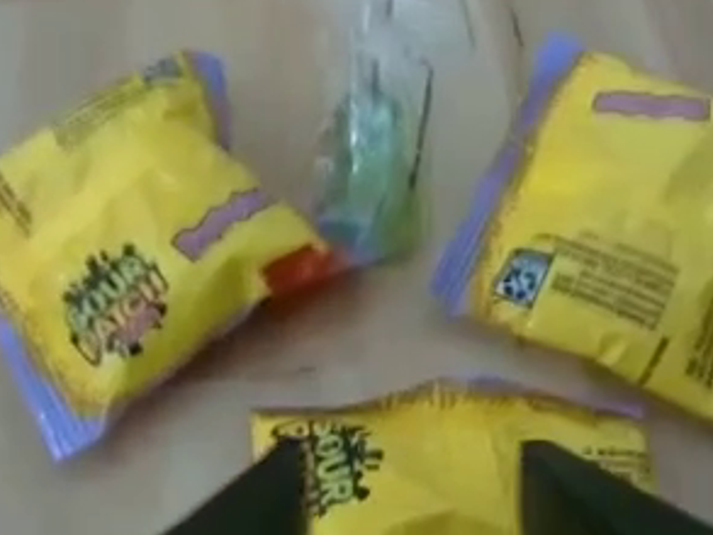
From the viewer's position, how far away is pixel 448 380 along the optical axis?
6.44 inches

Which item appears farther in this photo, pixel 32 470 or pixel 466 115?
pixel 466 115

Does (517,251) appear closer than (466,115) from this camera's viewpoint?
Yes

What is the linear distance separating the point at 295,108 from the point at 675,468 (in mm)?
122

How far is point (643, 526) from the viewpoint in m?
0.08

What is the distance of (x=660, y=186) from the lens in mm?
170

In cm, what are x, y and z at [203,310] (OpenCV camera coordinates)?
(-3.0, 0.8, 15.3)

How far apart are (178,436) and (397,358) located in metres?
0.05

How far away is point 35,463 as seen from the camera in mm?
154

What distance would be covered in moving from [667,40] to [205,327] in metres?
0.15

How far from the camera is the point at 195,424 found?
0.16 meters

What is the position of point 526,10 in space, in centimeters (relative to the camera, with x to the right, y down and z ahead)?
(4.6, -6.9, 22.2)

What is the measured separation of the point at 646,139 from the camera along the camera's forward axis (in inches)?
6.98

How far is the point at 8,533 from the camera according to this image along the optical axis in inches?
5.78

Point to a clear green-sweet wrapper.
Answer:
(375, 122)

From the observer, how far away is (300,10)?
22.2 centimetres

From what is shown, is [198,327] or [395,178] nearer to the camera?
[198,327]

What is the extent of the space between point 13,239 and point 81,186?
20 millimetres
